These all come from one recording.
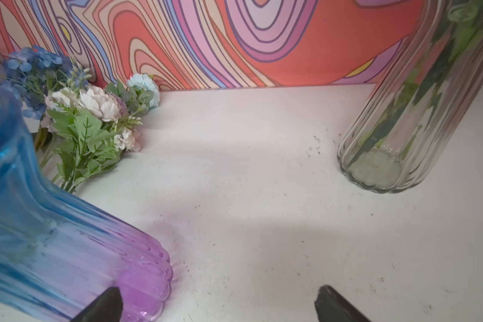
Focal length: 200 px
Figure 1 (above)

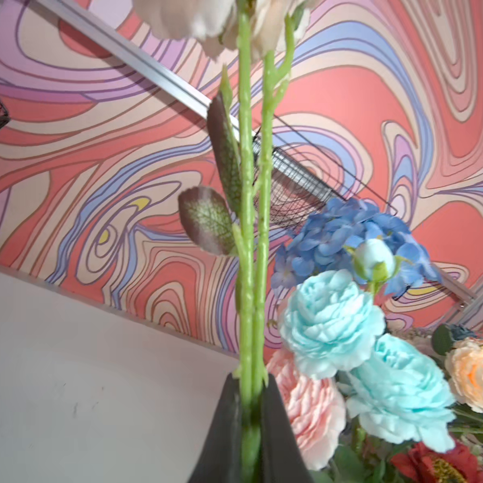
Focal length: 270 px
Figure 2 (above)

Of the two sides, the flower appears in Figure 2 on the right.
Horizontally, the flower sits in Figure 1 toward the left.
